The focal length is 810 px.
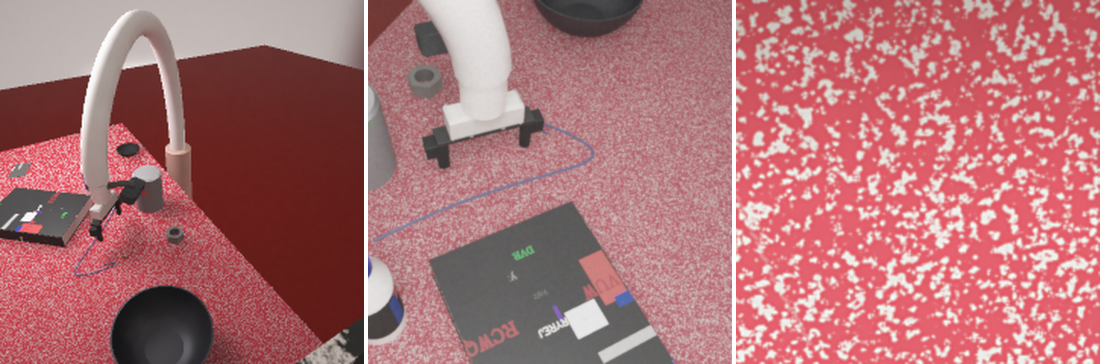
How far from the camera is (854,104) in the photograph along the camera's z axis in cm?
13.5

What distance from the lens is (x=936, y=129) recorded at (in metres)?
0.139

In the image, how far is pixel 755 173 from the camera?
5.42 inches

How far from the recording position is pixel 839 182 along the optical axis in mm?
140

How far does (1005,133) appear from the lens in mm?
141
